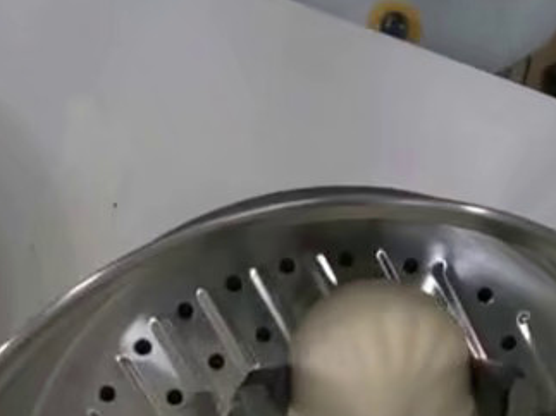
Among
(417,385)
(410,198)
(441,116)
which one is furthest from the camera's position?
(441,116)

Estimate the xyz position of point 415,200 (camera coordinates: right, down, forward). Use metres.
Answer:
(0.043, -0.002, 0.172)

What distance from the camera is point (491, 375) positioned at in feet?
0.679

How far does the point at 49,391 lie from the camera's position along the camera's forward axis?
0.771 feet

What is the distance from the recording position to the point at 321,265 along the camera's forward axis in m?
0.241

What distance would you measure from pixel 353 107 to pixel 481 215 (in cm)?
22.6

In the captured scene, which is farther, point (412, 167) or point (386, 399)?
point (412, 167)

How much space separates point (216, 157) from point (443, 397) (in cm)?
22.9

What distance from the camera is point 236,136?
38.7 cm

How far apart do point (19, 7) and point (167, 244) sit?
284 millimetres

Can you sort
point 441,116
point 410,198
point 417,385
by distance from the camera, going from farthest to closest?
point 441,116, point 417,385, point 410,198

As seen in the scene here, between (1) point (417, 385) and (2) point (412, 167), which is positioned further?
(2) point (412, 167)

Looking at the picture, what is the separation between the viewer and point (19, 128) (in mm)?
390

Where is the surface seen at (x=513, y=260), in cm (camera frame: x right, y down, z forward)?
(9.9, 2.2, 22.6)

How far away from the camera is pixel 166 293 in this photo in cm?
23.8

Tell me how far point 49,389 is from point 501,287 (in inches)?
7.50

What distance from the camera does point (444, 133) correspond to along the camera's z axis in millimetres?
382

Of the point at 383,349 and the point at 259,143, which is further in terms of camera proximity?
the point at 259,143

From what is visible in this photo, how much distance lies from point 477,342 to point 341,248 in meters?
0.076

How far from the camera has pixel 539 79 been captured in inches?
42.87

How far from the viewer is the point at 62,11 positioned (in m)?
0.386

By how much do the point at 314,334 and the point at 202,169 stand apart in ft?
0.609

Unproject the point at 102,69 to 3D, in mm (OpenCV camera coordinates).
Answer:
(-108, -86, 387)
